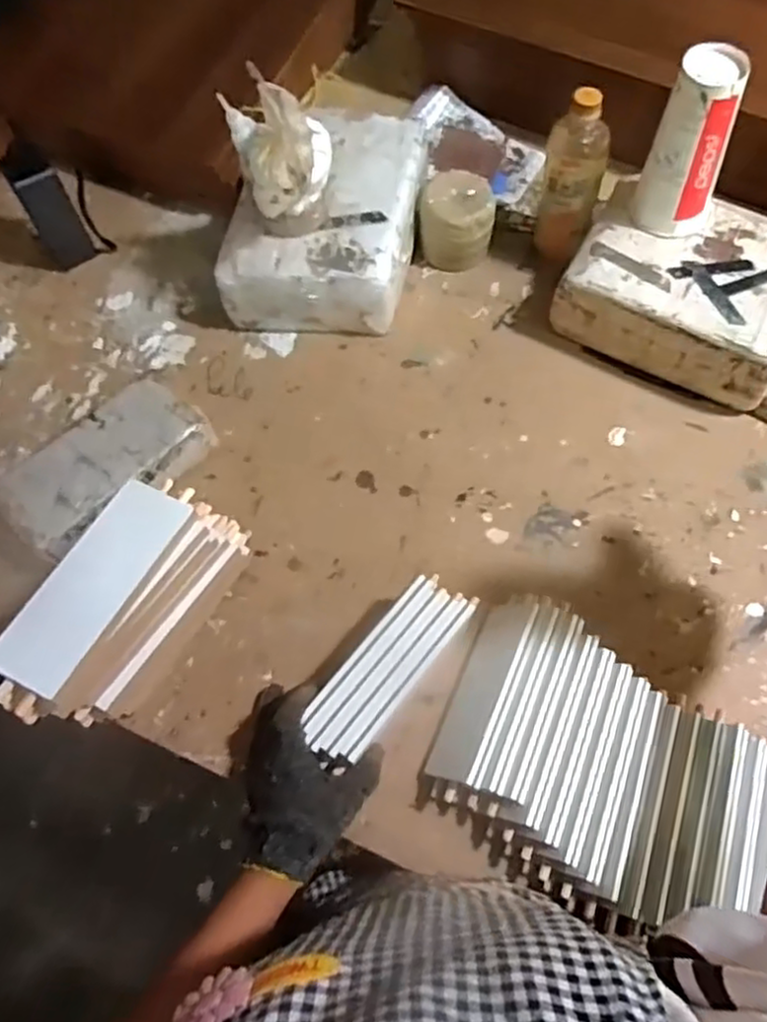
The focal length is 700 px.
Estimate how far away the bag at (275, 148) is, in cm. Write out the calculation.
Endpoints: (250, 62), (300, 221)
True size ≈ 16.9 cm
Size in the image = sqrt((300 - 250)^2 + (221 - 62)^2) = 167 px
Depth = focal length * true size / size in the image = 700 * 16.9 / 167 = 70.8 cm
